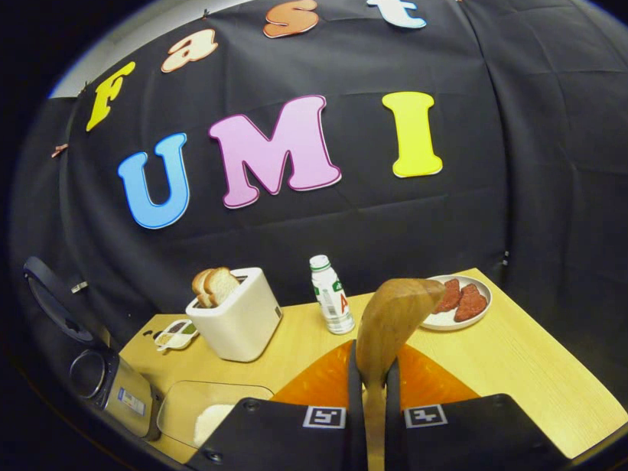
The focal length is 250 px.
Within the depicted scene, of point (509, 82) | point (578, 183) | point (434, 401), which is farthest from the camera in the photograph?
point (509, 82)

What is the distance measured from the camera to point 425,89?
2.077ft

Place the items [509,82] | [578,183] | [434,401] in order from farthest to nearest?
1. [509,82]
2. [578,183]
3. [434,401]

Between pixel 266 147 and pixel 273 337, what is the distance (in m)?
0.595

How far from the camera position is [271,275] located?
0.803 meters

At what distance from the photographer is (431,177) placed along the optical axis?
70.8 centimetres

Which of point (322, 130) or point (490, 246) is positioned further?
point (490, 246)

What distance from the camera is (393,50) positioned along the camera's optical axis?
0.599 m

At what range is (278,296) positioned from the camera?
0.821 m

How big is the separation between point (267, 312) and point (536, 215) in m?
0.932

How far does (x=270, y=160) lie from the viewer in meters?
0.709

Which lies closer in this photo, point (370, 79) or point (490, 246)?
point (370, 79)

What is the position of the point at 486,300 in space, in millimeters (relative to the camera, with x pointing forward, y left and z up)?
(431, -367, -166)

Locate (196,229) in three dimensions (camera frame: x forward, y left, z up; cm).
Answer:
(76.0, 39.7, 2.0)

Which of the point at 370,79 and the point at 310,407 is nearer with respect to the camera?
the point at 310,407

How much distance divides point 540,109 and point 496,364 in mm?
904

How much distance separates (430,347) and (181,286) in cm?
82.2

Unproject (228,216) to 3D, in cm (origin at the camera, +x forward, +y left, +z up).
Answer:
(75.4, 27.5, 6.5)

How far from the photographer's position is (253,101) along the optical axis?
65.9 cm

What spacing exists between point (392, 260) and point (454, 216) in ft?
0.905

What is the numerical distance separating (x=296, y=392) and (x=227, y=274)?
510 mm

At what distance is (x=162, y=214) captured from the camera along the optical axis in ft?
2.412

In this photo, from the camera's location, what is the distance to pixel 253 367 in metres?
0.471
